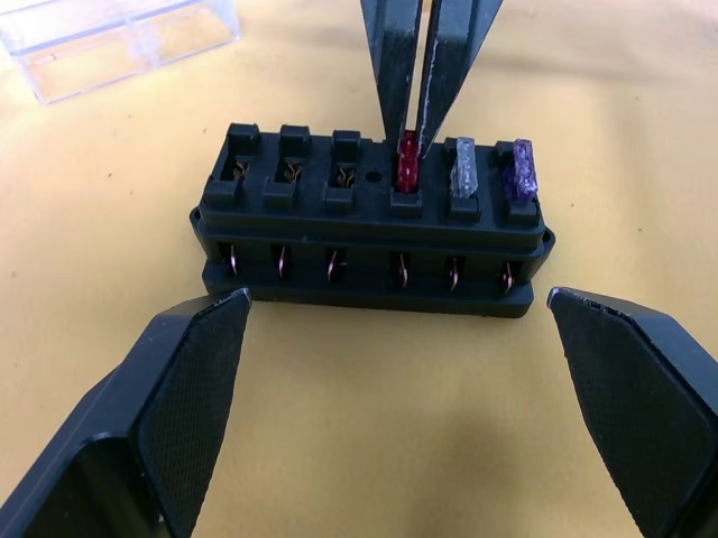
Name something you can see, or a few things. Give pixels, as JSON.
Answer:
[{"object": "clear cover", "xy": [112, 34]}]

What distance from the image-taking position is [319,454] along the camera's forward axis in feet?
0.354

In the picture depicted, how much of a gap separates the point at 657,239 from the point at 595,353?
0.279 ft

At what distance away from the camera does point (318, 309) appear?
0.437 feet

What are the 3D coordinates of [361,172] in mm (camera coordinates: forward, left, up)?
(125, 0, 26)

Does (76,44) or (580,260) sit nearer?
(580,260)

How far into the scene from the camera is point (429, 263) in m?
0.122

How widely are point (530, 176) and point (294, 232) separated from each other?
0.063m

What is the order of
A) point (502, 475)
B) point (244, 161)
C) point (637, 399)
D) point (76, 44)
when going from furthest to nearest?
point (76, 44) > point (244, 161) > point (502, 475) > point (637, 399)

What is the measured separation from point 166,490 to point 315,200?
3.04 inches

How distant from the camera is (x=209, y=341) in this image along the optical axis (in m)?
0.078

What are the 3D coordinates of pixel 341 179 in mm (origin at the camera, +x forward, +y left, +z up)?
(126, 6, 24)

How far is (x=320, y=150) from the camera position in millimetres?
130

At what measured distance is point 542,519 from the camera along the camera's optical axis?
0.098 meters

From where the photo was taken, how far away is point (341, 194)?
11.4 cm

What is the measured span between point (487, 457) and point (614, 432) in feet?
0.123

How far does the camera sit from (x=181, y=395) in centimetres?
6.7

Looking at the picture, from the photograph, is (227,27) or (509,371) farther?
(227,27)
